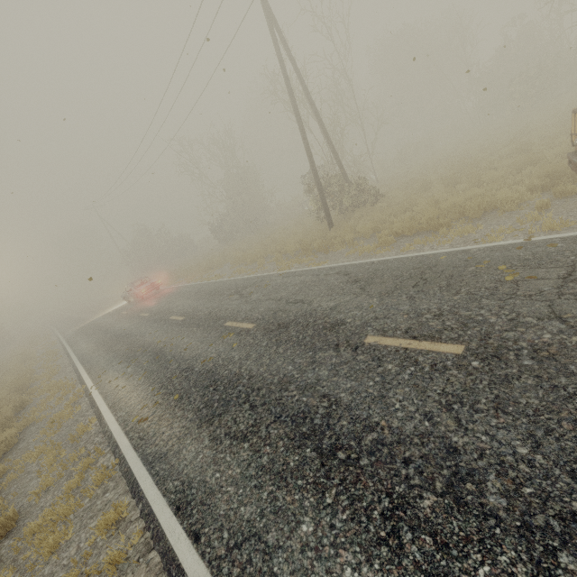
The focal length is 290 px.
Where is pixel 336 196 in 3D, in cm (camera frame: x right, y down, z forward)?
(277, -531, 1658)

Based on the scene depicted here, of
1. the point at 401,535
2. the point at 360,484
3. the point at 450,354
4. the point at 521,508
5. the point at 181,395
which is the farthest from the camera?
the point at 181,395

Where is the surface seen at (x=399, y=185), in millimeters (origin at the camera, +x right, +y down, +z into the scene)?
(6338, -5876, 16422)

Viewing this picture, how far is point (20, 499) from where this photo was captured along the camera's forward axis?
574 cm

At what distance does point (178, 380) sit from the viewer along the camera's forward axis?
679cm

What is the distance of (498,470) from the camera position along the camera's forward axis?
8.13 feet

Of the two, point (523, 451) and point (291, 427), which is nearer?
point (523, 451)

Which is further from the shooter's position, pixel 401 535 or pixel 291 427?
pixel 291 427

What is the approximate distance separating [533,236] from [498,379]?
4128 millimetres

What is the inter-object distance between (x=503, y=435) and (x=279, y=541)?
7.74ft

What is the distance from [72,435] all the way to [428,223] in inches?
446

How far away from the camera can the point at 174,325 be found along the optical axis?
36.6 feet

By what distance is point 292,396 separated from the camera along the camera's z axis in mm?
4488

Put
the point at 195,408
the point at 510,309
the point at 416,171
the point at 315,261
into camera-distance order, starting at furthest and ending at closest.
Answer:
1. the point at 416,171
2. the point at 315,261
3. the point at 195,408
4. the point at 510,309

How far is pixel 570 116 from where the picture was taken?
44.0 feet

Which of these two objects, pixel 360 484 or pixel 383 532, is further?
pixel 360 484

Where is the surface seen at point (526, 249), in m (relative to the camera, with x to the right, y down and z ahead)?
(4.48, -0.74, 5.41)

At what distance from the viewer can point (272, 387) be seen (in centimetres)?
492

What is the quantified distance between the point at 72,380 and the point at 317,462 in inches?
481

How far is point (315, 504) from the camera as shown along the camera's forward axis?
2930mm

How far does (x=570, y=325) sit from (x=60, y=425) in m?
11.1

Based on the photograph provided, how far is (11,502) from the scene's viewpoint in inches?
227
